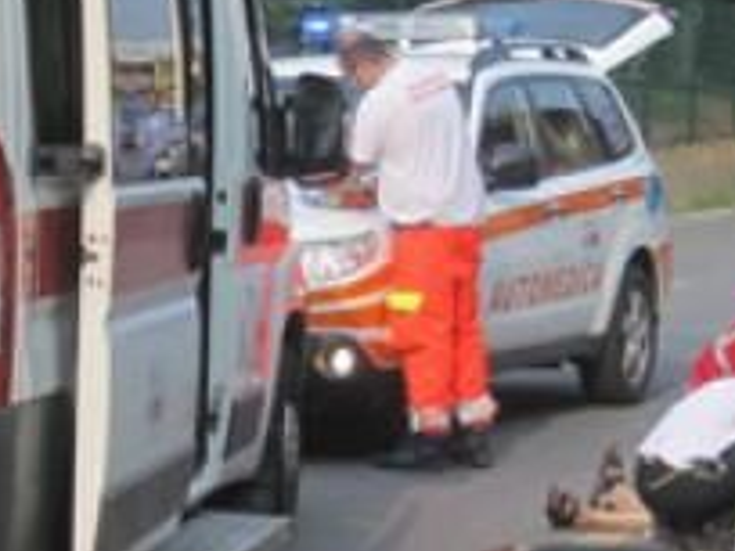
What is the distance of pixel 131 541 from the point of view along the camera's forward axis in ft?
25.8

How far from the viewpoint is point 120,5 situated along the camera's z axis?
25.1 ft

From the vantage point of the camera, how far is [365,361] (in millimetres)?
12806

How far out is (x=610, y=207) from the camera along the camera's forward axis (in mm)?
15134

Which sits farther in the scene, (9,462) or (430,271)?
(430,271)

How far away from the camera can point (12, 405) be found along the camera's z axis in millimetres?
6901

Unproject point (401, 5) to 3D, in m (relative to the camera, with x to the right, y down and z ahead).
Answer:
(0.42, -3.30, 35.63)

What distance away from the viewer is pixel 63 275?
7.27m

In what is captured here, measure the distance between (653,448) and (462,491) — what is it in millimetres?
2175

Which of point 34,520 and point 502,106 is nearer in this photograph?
point 34,520

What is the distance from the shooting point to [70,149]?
7311 millimetres

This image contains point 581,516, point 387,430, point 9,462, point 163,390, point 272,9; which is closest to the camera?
point 9,462

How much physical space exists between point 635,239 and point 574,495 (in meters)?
3.66

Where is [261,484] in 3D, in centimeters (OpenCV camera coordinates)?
(-39, 76, 1054)

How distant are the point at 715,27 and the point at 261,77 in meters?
35.9

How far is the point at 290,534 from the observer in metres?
10.0

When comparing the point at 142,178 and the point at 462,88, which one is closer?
the point at 142,178

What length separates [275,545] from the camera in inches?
357

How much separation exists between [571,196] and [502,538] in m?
3.79

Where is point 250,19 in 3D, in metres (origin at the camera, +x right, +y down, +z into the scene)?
(-0.39, -0.84, 9.57)

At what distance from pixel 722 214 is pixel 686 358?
1891 cm

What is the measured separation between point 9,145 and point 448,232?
5.66m

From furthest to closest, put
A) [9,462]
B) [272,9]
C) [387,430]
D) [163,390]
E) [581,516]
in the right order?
[272,9]
[387,430]
[581,516]
[163,390]
[9,462]
